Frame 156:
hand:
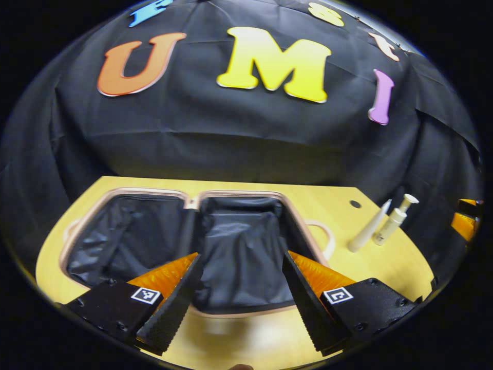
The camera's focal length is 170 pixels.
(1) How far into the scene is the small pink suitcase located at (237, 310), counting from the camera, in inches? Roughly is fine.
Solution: The depth is 7 in.
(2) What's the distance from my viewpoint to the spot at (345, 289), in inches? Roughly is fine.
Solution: About 2 in.
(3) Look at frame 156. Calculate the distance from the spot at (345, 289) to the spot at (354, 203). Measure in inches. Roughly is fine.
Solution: Around 23 in, point to point.
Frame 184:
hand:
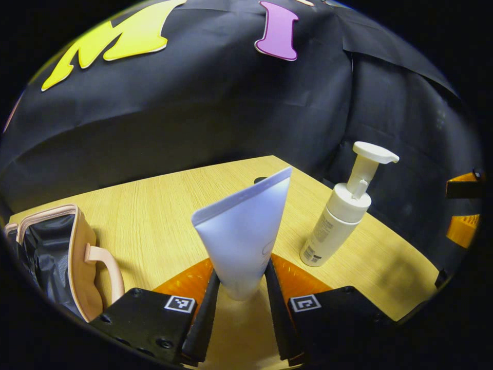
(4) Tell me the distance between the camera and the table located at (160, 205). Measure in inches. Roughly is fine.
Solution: 11 in or so.
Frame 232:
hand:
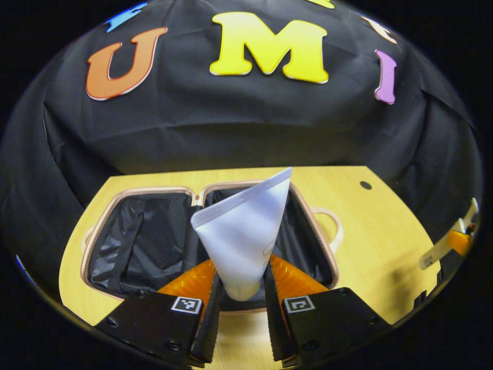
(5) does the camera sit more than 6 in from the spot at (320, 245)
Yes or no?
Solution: Yes.
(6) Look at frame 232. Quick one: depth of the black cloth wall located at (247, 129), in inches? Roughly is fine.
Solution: I'd estimate 16 in.
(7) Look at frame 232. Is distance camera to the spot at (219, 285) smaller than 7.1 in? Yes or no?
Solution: Yes.
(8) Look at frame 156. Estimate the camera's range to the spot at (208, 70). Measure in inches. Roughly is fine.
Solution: It's roughly 13 in from the lens.
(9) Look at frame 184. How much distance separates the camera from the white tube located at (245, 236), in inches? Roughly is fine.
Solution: I'd say 3 in.
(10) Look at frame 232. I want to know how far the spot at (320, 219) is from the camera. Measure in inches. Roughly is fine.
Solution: 15 in.
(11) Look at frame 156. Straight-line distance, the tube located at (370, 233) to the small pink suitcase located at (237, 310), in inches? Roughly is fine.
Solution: It comes to 13 in.
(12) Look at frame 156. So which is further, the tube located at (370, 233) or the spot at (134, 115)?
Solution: The spot at (134, 115) is more distant.
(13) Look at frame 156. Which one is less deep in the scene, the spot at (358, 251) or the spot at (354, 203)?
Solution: The spot at (358, 251) is closer to the camera.
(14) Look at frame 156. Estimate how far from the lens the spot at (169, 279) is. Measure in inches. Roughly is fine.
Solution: Close to 3 in.
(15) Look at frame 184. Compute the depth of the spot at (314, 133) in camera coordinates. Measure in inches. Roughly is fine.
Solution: Its depth is about 20 in.
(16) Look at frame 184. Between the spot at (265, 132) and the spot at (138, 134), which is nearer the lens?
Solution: The spot at (138, 134) is nearer the lens.
